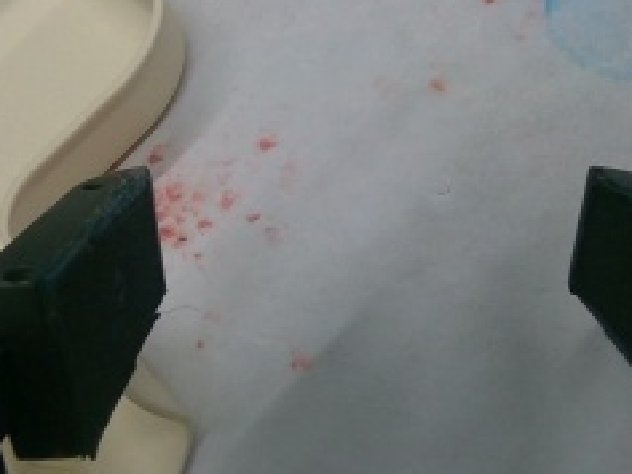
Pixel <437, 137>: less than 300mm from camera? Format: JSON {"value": true}
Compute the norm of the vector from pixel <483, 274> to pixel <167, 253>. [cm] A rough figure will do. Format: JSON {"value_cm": 8}
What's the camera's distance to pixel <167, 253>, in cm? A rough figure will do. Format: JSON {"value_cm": 15}
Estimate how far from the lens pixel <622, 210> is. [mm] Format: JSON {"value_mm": 85}
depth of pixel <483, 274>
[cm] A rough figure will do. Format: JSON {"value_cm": 12}
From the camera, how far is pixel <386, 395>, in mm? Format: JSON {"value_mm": 116}
